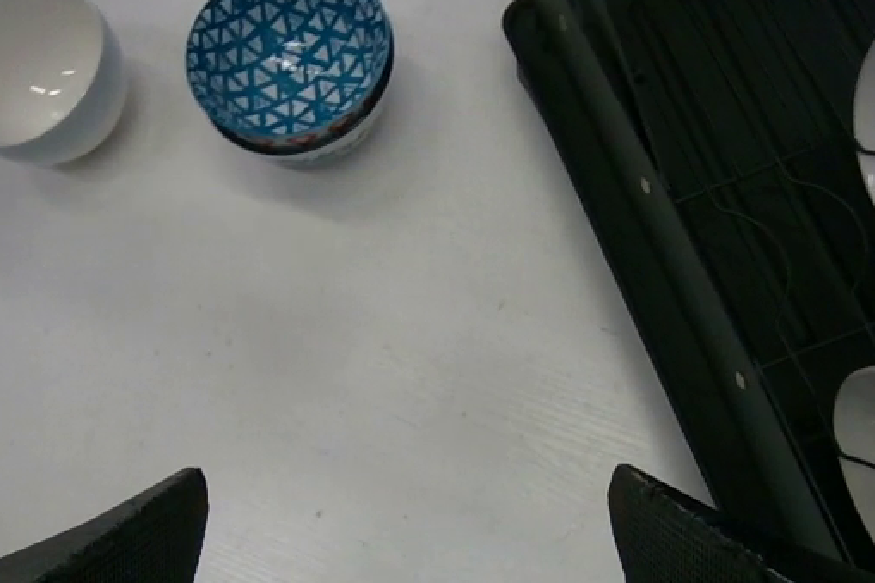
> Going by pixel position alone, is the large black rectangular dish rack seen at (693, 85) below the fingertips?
no
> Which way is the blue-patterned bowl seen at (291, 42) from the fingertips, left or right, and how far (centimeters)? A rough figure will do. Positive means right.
-8
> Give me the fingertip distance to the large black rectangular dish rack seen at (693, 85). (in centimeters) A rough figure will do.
32
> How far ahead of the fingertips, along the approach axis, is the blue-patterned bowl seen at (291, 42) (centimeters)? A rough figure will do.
36
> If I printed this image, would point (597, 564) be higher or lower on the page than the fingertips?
lower
